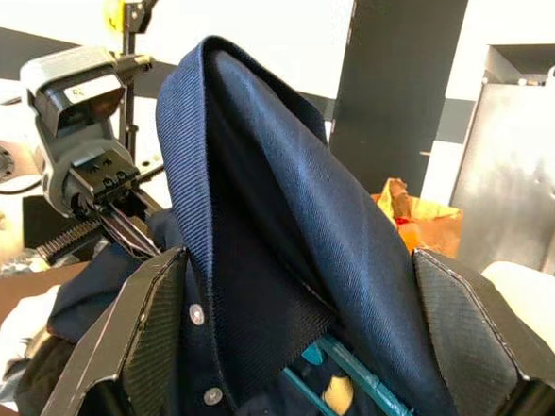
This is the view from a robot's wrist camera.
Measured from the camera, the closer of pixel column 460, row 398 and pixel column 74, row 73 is pixel column 460, row 398.
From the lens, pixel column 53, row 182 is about 9.9 inches away.
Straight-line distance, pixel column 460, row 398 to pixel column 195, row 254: 2.7 inches.
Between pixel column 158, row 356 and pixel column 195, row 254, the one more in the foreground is pixel column 158, row 356.
